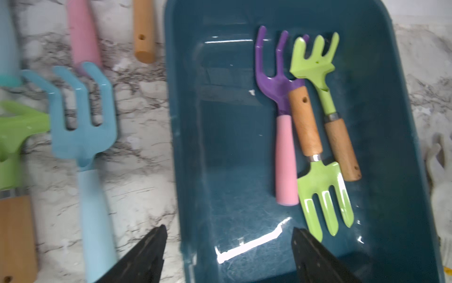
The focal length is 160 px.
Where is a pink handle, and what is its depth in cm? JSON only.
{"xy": [288, 198], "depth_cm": 18.5}
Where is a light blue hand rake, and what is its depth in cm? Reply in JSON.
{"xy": [77, 144], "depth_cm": 17.2}
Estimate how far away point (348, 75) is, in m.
0.234
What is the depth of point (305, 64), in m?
0.217
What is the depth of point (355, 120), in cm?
23.2
